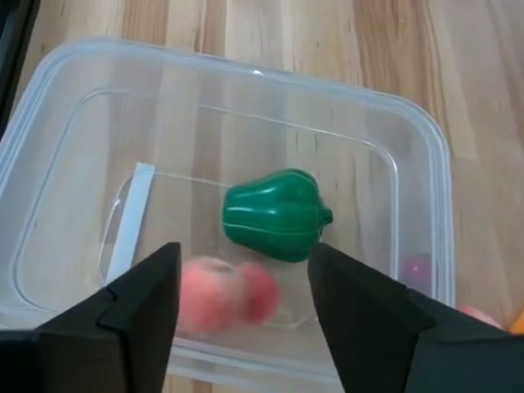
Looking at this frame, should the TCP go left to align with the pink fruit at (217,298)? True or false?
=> True
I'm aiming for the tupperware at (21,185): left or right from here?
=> Left
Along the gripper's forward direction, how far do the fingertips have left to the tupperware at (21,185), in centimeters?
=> Roughly 3.5 centimeters
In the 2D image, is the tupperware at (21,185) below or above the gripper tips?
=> Above
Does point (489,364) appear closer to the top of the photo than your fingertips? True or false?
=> False
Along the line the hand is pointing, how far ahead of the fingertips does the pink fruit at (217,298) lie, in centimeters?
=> Roughly 5.3 centimeters
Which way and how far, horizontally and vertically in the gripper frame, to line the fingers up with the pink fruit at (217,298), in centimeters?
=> Left: 1.1 centimeters / down: 5.2 centimeters
